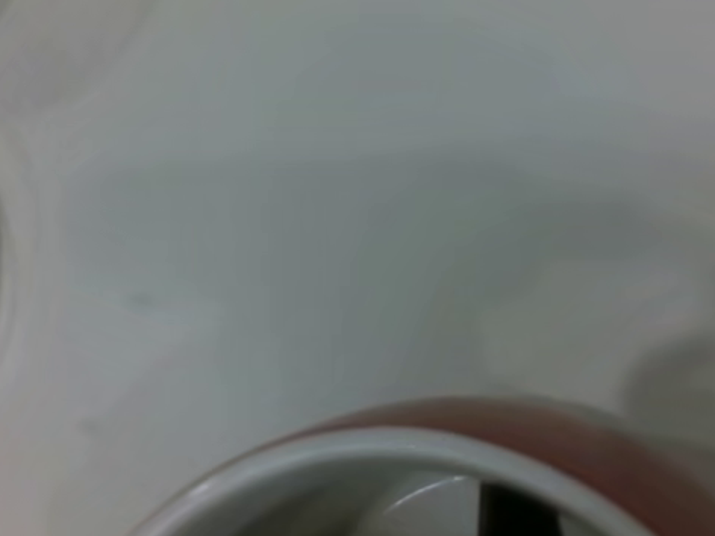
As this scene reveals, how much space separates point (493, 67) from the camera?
0.182m

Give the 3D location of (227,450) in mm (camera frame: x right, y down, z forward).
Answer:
(-26, 37, 185)

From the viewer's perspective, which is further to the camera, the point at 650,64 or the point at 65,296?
the point at 65,296

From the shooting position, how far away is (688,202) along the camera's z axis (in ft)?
0.543

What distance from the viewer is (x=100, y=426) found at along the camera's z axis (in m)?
0.193

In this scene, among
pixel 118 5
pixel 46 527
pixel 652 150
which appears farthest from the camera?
pixel 118 5

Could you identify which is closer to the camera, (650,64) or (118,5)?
(650,64)

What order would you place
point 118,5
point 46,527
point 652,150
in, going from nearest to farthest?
1. point 652,150
2. point 46,527
3. point 118,5

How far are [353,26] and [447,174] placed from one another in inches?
1.54

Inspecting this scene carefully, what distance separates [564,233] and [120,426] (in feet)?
0.324

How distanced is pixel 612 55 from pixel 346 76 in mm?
53

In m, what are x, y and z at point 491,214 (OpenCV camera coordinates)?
(0.026, -0.010, 0.176)

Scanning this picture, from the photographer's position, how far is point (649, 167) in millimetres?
169

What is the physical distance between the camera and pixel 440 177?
18.1 centimetres

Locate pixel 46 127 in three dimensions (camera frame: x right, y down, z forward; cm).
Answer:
(-7.1, -3.2, 21.1)

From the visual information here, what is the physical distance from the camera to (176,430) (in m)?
0.190

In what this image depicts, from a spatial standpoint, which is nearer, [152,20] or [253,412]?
[253,412]

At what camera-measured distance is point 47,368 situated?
7.81 inches

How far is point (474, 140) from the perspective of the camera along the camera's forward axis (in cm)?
18.0

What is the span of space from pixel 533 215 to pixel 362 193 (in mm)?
35

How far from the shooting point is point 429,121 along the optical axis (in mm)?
183

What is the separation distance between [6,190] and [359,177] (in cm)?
8.4

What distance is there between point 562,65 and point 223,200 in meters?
0.075
